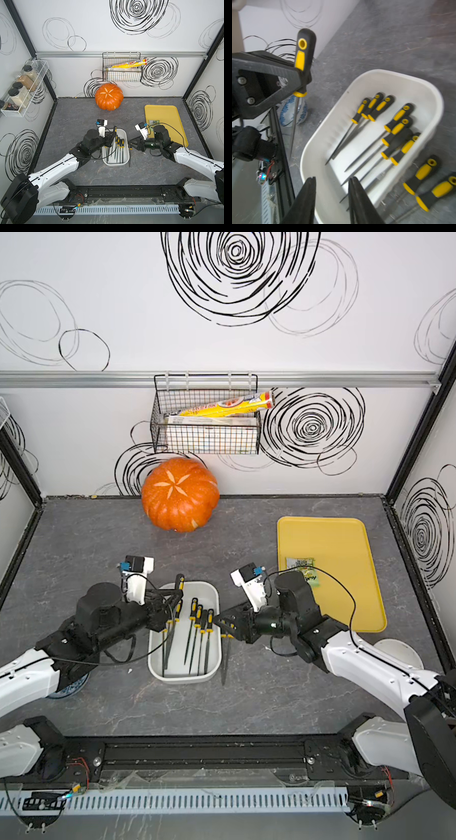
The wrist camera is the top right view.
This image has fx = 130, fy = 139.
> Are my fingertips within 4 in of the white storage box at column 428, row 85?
No
